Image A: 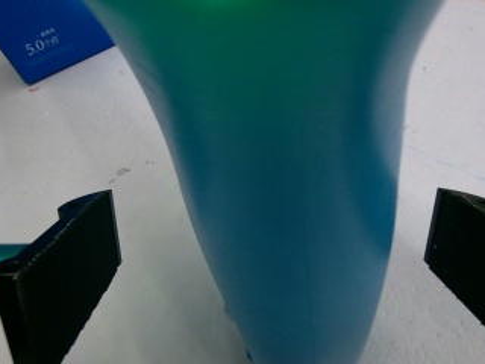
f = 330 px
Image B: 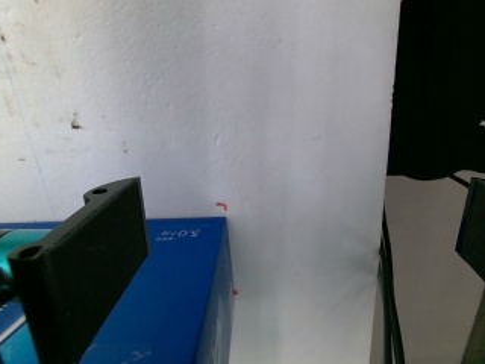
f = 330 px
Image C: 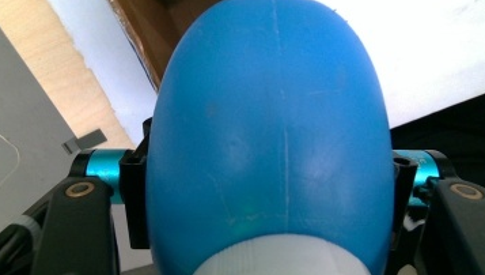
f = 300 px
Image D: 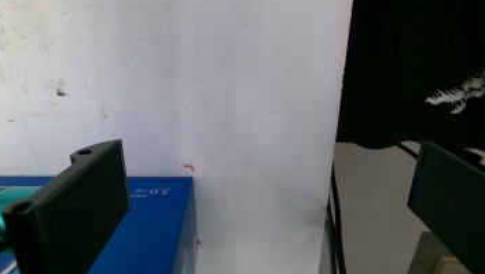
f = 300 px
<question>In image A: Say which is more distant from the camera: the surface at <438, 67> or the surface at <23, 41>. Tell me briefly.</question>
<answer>I'd go with the surface at <23, 41>.</answer>
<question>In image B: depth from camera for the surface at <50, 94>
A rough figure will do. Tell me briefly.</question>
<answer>About 27 centimeters from the camera.</answer>
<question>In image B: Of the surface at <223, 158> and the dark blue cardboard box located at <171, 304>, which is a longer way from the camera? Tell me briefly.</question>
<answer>The surface at <223, 158> is further away.</answer>
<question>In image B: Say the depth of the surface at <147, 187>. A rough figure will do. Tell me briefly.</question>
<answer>The surface at <147, 187> sits about 30 centimeters away.</answer>
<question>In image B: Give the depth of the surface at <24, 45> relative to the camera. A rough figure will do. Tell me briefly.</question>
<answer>About 26 centimeters from the camera.</answer>
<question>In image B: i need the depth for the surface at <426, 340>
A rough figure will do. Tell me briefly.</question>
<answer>I'd estimate 118 centimeters.</answer>
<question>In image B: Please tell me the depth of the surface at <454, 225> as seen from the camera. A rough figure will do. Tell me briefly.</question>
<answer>99 centimeters from the camera.</answer>
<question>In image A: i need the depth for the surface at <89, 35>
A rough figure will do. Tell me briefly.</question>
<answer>Its depth is about 35 centimeters.</answer>
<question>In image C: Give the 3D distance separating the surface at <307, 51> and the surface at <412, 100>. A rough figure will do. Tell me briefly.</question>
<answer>Close to 39 centimeters.</answer>
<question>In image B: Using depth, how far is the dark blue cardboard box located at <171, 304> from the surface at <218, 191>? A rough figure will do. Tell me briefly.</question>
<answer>12 centimeters or so.</answer>
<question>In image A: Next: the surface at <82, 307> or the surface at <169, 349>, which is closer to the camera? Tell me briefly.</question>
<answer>That would be the surface at <82, 307>.</answer>
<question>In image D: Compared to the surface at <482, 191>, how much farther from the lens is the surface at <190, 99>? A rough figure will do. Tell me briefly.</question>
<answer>21 centimeters farther.</answer>
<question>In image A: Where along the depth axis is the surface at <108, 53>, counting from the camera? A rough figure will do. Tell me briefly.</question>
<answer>Maybe 36 centimeters.</answer>
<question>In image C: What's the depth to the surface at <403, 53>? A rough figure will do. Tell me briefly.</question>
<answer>Its depth is about 37 centimeters.</answer>
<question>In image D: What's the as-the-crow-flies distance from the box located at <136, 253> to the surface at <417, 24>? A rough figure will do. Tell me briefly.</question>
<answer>My estimate is 35 centimeters.</answer>
